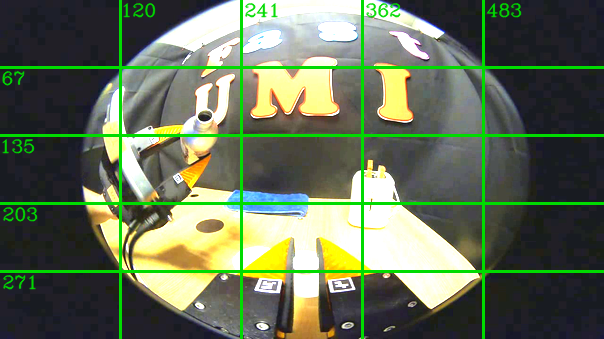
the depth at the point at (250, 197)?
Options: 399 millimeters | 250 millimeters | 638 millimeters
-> 638 millimeters
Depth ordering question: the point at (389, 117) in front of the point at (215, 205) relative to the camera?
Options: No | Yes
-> Yes
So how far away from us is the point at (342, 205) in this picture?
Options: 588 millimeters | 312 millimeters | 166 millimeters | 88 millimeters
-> 588 millimeters
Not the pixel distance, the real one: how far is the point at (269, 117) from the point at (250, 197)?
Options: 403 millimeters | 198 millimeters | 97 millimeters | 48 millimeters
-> 403 millimeters
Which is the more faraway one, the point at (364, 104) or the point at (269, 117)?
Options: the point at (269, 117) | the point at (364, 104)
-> the point at (269, 117)
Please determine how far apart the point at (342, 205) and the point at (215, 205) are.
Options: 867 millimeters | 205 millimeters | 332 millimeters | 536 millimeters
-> 536 millimeters
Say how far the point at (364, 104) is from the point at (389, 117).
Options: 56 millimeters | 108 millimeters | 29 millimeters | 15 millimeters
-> 108 millimeters
